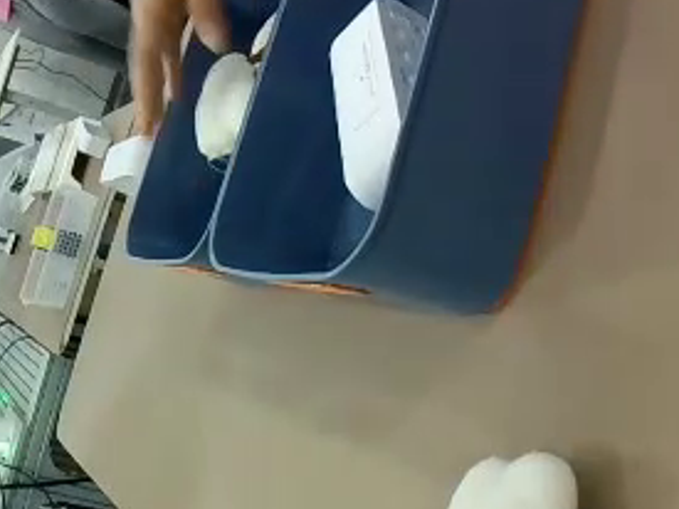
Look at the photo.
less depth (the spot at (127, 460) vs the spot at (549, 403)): The spot at (549, 403).
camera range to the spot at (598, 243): 413 millimetres.
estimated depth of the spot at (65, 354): 1946 millimetres.
